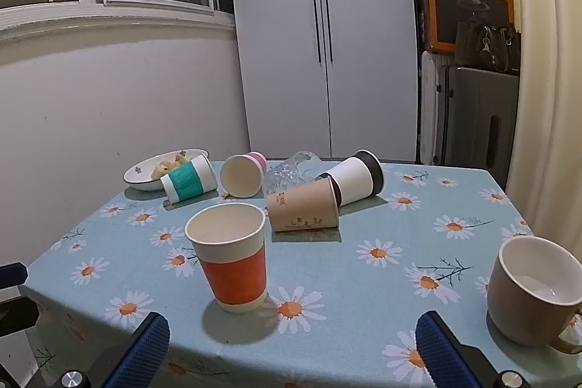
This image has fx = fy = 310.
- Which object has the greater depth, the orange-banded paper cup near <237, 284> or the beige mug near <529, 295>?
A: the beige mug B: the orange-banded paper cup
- B
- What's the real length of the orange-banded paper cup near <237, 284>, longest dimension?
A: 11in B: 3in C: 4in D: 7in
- C
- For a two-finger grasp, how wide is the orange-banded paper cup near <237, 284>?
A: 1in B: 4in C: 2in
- C
